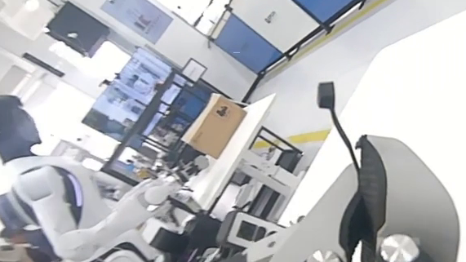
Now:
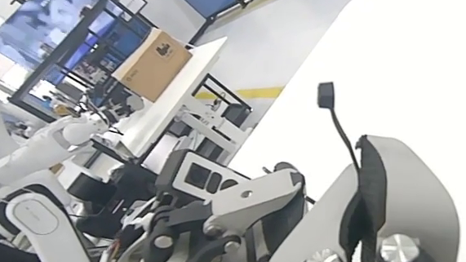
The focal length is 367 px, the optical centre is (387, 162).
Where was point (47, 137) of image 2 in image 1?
[133, 200]
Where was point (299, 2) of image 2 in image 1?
[339, 47]
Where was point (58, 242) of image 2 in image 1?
out of view
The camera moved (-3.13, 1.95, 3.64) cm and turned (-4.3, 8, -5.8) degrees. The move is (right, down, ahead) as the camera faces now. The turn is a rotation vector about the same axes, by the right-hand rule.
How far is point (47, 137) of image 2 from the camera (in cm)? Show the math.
Same point in image 1: (133, 200)
Lens distortion: small
Without the rotation = (133, 200) rotated by (4.3, -8, 5.8) degrees = (48, 144)
Shift in y = 144 − 137 = 7 px, too small to triangulate
Estimated depth ≈ 111.8 cm
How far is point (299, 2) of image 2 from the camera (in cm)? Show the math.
Same point in image 1: (339, 47)
Lens distortion: small
Without the rotation = (339, 47) rotated by (4.3, -8, 5.8) degrees = (298, 5)
Shift in y = 5 − 2 = 3 px, too small to triangulate
Estimated depth ≈ 316.4 cm
